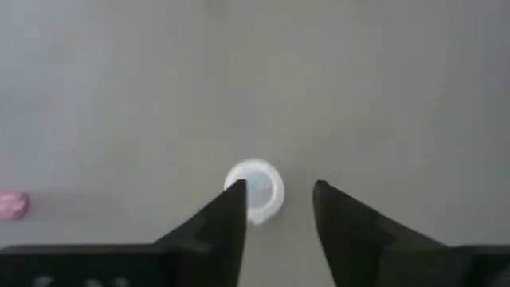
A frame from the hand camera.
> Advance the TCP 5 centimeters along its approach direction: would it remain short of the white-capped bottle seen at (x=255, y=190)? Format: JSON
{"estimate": false}
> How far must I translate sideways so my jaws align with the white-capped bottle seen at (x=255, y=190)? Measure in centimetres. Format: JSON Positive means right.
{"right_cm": -1.1}
